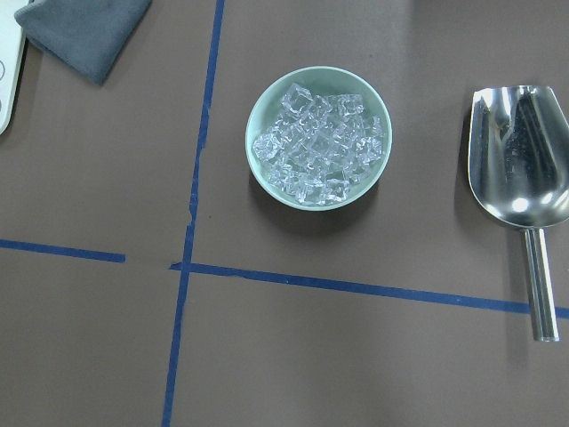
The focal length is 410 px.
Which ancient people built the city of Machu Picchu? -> The Inca built Machu Picchu in the 15th century.
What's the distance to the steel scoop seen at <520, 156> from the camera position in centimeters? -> 38.3
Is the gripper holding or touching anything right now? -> Nothing that can be seen
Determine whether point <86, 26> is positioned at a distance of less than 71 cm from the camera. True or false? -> true
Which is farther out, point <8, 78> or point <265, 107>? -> point <8, 78>
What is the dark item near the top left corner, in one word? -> Cloth
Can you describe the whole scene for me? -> A brown-grey tabletop is seen from above, crossed by lines of blue tape. A pale bowl full of clear, ice-like cubes sits near the top middle, with a shiny metal scoop on the right. A folded dark grey-blue cloth and part of a white object are at the top left.
